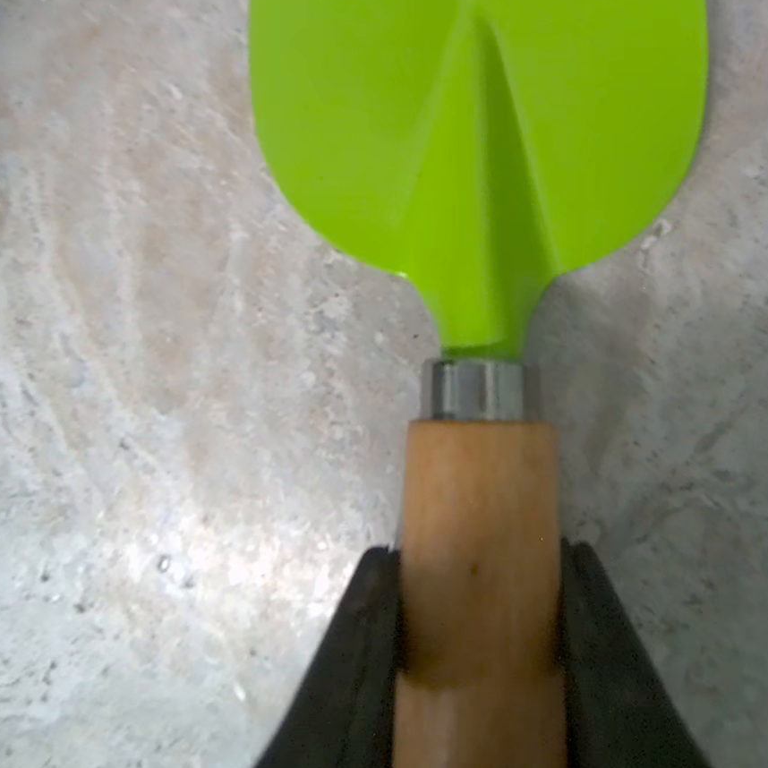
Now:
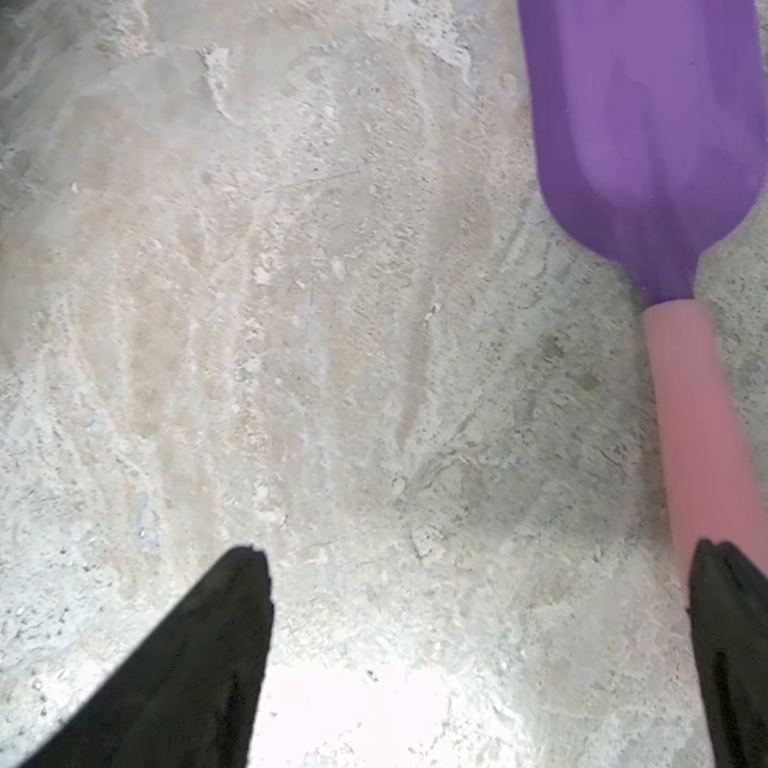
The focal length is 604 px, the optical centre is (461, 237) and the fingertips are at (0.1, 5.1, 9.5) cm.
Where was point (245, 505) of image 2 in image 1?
[327, 538]
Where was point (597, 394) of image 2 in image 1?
out of view
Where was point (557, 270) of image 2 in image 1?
out of view
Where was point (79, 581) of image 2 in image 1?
[70, 625]
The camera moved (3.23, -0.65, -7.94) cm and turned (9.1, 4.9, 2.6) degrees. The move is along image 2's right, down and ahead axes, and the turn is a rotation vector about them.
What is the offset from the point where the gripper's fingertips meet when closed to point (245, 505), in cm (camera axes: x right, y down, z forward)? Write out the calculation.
In image 1: (327, 538)
Lens distortion: small
Corrected for the turn = (327, 538) rotated by (-9.1, -4.9, -2.6) degrees = (273, 687)
Disparity in y = 687 - 505 = 182 px
Pixels from centre = 687 - 237 = 450 px
Depth = (focal length * move down - pixels from centre * move ahead) / disparity = (604 * (-0.65) - 450 * (-7.94)) / 182 = (-392.6 - (-3573)) / 182 = 3180.4 / 182 = 17.5 cm
Right of the camera ~ -6.3 cm
Down from the camera ~ 7.3 cm
From the fingertips = (right, down, depth) - fingertips = (-6.3, 7.3, 17.5) - (0.1, 5.1, 9.5) = (-6.4, 2.2, 8.0) cm
Between the fingers? no
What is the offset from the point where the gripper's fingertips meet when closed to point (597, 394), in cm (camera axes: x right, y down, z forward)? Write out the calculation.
In image 1: out of view, so can't triangulate
Depth ~ 17.3 cm
Right of the camera ~ 3.9 cm
Down from the camera ~ 4.2 cm
From the fingertips = (right, down, depth) - fingertips = (3.9, 4.2, 17.3) - (0.1, 5.1, 9.5) = (3.8, -0.9, 7.8) cm
Between the fingers? no
